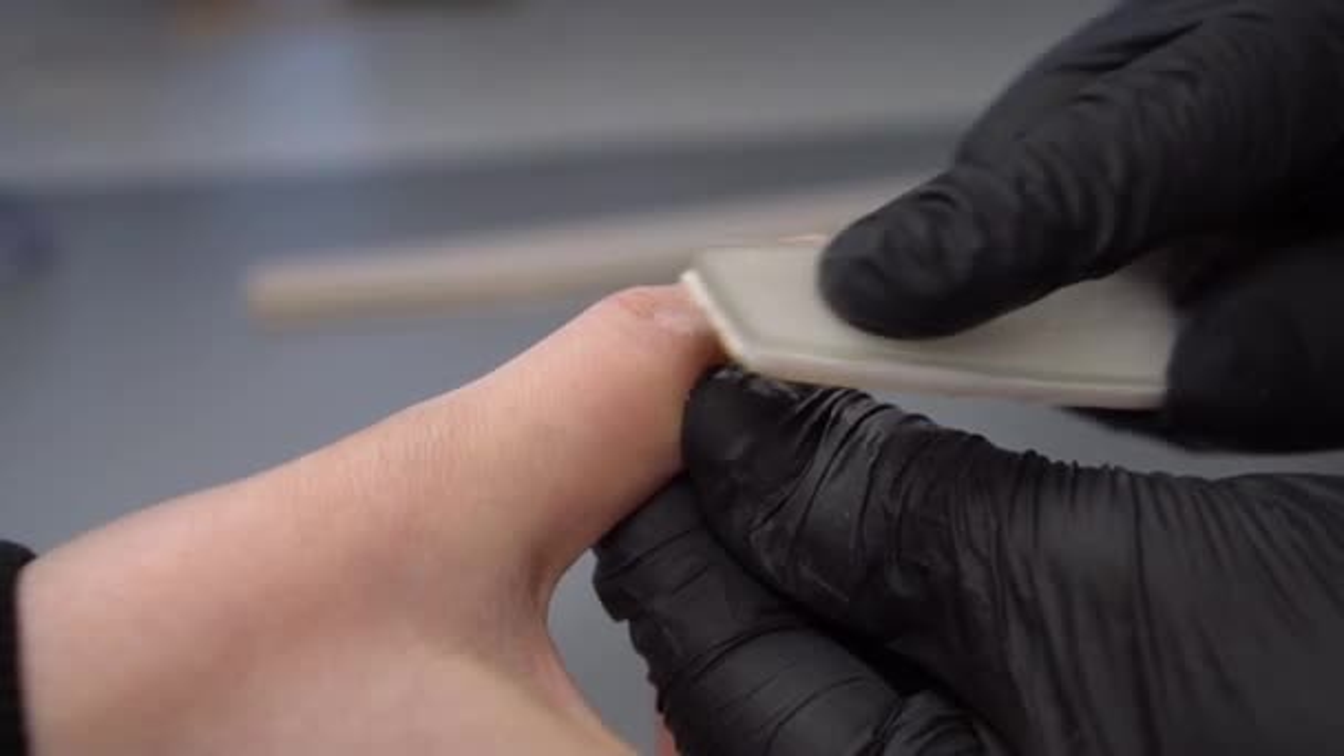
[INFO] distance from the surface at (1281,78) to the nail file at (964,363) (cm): 6.0
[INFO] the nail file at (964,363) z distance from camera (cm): 26.0
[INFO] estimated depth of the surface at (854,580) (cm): 26.9
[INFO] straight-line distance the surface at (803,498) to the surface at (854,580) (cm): 1.4
